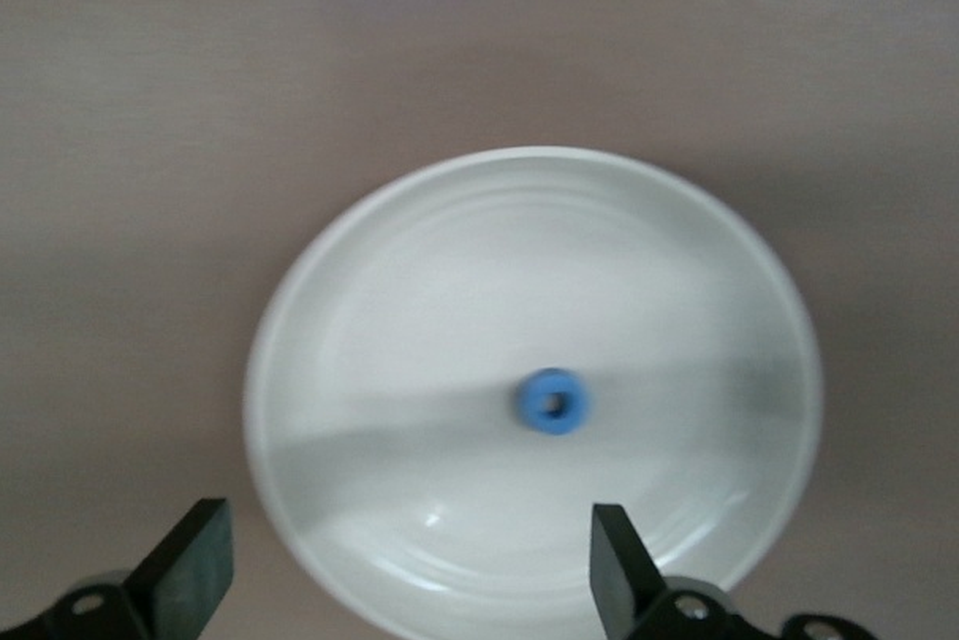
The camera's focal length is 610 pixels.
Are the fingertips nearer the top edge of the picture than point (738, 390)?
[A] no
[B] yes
[A] no
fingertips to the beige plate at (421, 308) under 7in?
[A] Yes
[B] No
[A] Yes
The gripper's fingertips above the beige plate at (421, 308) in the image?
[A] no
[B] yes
[A] no
